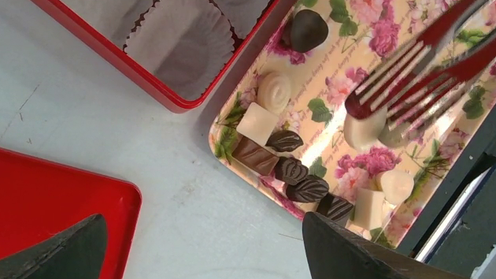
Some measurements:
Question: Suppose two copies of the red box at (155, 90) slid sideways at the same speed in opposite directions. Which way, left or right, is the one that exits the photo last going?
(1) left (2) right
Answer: 2

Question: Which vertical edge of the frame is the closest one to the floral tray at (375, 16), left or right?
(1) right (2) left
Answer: 1

